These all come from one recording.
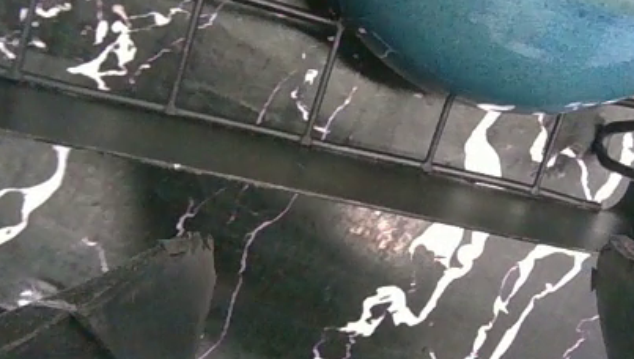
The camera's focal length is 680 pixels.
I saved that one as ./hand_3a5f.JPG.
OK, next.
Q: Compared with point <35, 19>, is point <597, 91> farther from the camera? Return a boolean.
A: false
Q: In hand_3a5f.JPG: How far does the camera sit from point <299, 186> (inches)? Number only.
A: 8.5
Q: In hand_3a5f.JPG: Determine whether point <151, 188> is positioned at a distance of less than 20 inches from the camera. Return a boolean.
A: true
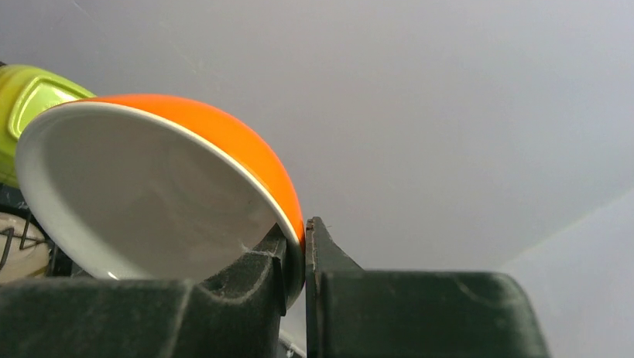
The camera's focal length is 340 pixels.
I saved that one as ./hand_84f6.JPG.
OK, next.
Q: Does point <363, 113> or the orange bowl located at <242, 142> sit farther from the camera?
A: point <363, 113>
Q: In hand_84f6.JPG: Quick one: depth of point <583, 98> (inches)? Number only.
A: 20.8
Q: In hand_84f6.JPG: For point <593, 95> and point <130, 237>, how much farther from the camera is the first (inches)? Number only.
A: 14.1
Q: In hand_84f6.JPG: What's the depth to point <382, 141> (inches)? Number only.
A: 22.0
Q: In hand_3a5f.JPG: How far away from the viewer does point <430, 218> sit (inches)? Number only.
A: 8.7
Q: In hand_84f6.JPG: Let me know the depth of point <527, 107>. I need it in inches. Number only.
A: 21.0
